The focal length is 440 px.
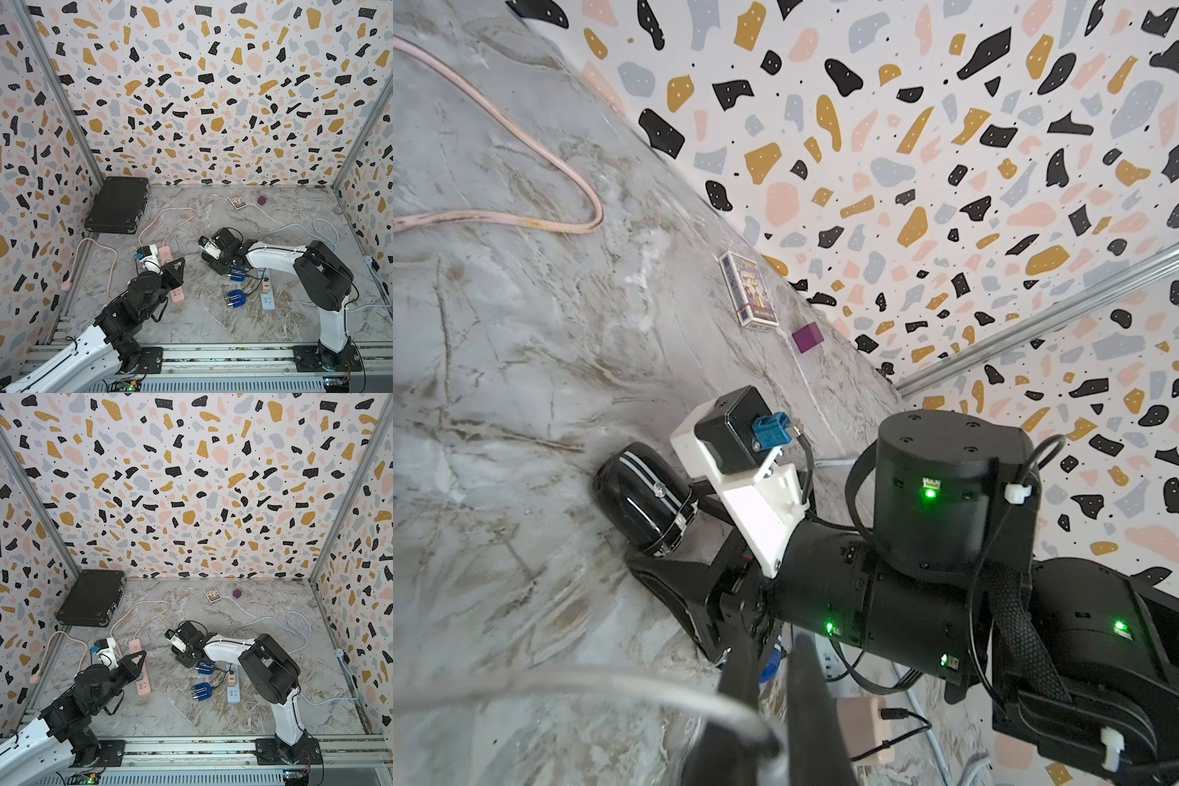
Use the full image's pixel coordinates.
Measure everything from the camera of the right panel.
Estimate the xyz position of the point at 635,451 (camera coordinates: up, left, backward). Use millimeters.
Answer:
(-37, 100, -287)

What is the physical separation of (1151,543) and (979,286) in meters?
0.447

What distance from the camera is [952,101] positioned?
1.786ft

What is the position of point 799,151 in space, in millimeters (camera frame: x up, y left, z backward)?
(284, -16, -568)

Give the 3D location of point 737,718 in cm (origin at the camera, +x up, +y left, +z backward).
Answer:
(-4.8, 0.8, -6.7)

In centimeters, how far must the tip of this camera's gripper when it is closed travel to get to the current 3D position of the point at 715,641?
16.9

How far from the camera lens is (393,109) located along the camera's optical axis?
0.899 feet

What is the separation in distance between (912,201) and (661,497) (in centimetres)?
54.5

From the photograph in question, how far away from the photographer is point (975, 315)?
2.761 feet

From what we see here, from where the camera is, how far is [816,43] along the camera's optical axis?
48.2 cm

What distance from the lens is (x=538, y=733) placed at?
0.210m

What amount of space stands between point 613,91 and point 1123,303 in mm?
853

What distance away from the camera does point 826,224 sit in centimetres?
65.3

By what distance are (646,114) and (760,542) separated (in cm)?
49.1

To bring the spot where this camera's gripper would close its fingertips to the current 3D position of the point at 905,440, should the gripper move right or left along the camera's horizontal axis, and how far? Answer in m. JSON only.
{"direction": "right", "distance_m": 0.054}

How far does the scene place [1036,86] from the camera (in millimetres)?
542

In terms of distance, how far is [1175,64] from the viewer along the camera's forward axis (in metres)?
0.544

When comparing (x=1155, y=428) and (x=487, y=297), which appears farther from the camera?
(x=1155, y=428)

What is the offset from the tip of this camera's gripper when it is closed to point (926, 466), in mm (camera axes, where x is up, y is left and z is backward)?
(25, -60, -87)

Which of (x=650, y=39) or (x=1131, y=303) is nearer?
(x=650, y=39)

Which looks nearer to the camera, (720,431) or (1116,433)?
(720,431)

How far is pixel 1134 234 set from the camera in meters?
0.732

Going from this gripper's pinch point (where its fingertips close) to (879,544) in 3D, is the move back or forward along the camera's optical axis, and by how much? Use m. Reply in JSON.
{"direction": "forward", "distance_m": 0.118}

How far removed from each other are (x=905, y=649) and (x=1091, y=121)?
2.177ft

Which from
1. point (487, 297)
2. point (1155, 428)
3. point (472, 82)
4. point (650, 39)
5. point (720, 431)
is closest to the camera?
point (720, 431)

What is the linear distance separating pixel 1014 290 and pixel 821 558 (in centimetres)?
72.9

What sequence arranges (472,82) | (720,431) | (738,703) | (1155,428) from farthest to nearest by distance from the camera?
(1155,428)
(472,82)
(720,431)
(738,703)
